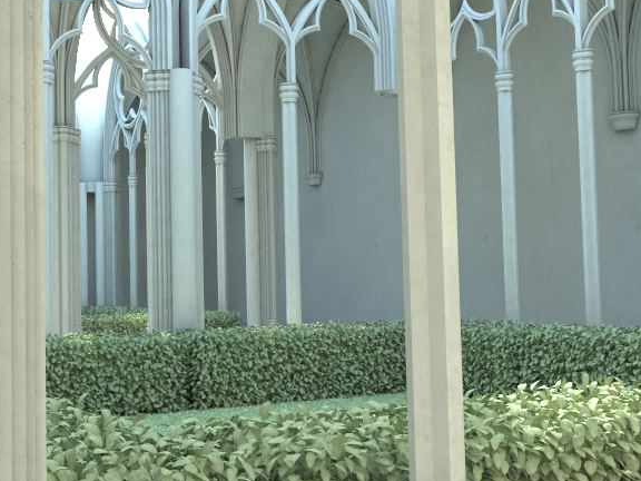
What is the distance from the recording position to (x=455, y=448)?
319 cm

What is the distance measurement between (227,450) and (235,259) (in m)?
24.1

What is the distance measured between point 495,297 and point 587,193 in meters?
7.53

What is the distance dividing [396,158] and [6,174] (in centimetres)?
1930

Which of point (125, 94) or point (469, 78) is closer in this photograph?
point (469, 78)

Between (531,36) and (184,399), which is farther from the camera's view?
(531,36)

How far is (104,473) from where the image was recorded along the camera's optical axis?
3.19 metres

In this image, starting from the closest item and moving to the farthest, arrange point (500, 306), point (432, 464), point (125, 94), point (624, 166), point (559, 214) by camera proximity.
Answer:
point (432, 464), point (624, 166), point (559, 214), point (500, 306), point (125, 94)

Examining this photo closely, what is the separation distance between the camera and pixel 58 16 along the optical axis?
1570cm

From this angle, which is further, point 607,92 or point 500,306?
point 500,306

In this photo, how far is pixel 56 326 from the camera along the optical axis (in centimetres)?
1558

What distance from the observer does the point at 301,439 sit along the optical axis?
3.51m

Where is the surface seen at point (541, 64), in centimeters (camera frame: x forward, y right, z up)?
(1797, 391, 314)

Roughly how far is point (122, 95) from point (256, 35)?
811 cm

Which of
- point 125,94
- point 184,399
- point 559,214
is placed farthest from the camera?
point 125,94

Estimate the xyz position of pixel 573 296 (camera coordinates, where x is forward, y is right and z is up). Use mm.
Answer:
(17359, 4288, -953)

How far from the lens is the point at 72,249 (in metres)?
15.9

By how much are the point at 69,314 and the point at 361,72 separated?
32.4 feet

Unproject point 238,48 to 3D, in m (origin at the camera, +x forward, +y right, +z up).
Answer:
(17.58, -1.47, 3.44)

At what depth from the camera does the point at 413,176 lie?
3238mm

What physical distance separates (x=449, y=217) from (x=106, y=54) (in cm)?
1419

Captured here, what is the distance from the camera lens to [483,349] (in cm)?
1147

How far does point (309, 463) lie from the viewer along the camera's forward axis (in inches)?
132
